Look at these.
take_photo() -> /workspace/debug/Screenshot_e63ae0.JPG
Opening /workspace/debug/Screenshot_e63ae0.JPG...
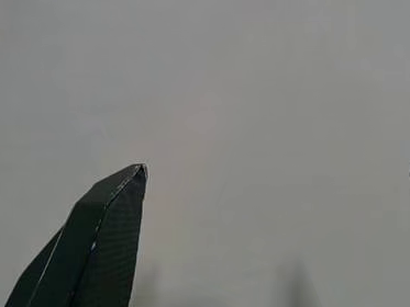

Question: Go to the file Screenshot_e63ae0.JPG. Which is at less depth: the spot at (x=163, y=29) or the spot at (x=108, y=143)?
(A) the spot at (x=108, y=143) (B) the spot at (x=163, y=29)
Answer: (A) the spot at (x=108, y=143)

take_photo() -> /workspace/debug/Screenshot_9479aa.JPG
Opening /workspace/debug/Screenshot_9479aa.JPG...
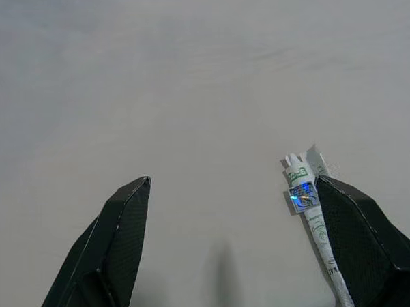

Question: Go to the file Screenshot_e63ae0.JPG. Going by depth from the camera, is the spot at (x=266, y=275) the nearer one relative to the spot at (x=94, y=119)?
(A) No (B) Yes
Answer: (B) Yes

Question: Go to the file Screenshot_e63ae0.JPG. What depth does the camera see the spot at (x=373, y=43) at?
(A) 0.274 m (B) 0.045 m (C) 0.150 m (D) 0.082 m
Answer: (A) 0.274 m

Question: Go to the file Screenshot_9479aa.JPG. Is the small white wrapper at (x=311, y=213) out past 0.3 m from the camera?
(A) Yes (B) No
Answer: (B) No

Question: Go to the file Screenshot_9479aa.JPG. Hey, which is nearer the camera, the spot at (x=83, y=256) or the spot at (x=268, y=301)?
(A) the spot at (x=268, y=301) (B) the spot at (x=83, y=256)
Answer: (B) the spot at (x=83, y=256)

